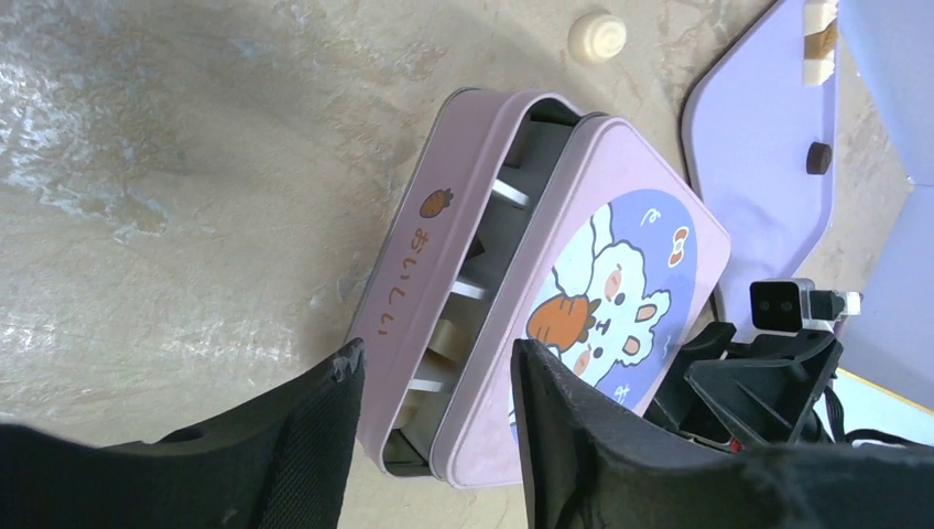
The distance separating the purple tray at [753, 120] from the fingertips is 38 cm.
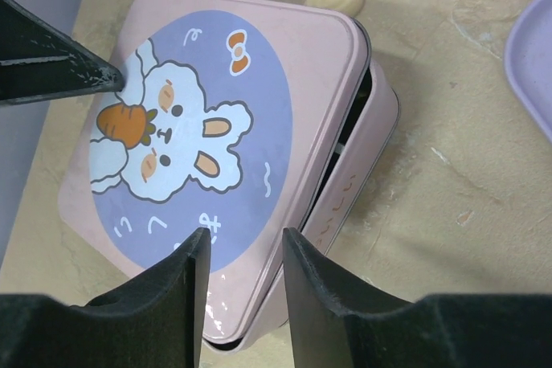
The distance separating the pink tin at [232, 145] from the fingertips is 6 cm.
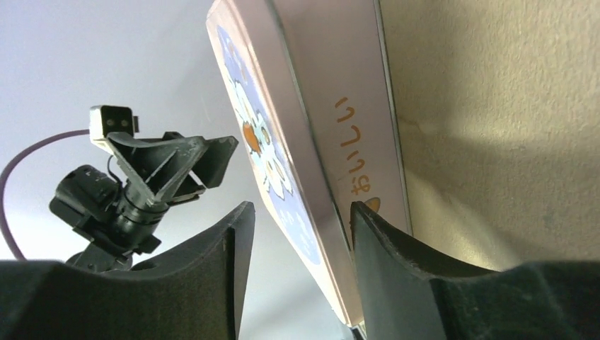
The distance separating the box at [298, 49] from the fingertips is 7 cm.
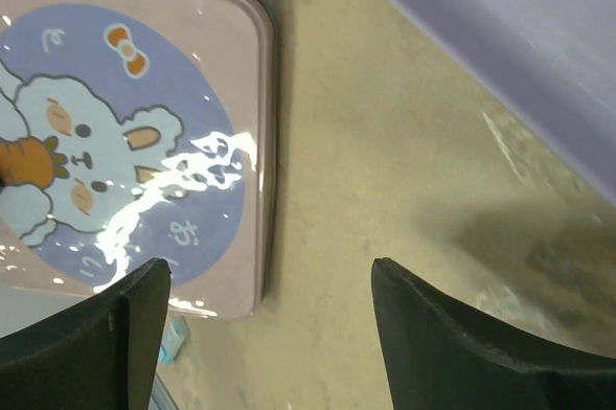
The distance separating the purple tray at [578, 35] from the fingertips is 10 cm.
